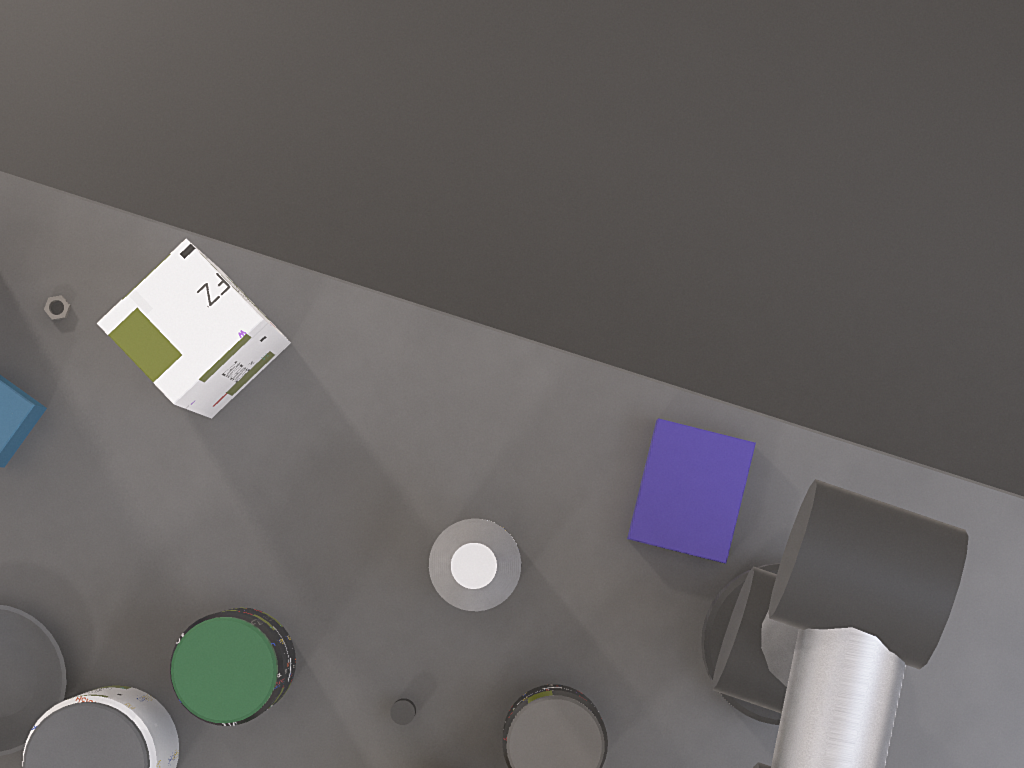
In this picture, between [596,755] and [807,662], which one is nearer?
[807,662]

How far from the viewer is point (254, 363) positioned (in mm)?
1883

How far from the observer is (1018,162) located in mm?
2776

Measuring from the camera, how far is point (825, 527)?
5.126 feet

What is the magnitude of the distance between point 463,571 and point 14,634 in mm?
366

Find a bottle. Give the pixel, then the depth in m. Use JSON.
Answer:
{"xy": [475, 564], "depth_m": 1.767}

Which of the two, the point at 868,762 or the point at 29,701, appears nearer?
the point at 868,762

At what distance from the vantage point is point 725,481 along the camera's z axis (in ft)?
6.286

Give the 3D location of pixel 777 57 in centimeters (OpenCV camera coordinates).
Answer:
(27.2, -33.4, 278.2)

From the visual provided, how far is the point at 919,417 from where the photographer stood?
2.762 metres

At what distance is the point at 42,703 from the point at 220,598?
145 millimetres

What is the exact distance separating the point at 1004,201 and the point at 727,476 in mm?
960

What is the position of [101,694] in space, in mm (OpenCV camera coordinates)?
(-276, 209, 1829)

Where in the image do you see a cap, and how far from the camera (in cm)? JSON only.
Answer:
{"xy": [403, 711], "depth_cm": 191.4}

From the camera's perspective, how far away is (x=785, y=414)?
9.062 feet

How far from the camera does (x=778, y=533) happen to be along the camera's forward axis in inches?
76.49

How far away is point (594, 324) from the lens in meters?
2.767

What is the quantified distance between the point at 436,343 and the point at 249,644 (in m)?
0.275

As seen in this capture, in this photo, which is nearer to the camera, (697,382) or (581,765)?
(581,765)
